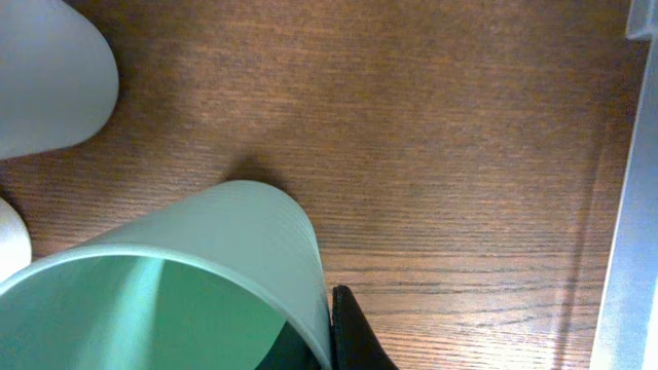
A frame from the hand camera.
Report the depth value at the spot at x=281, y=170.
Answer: 5.8in
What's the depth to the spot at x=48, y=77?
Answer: 3.9in
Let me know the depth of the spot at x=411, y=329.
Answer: 6.1in
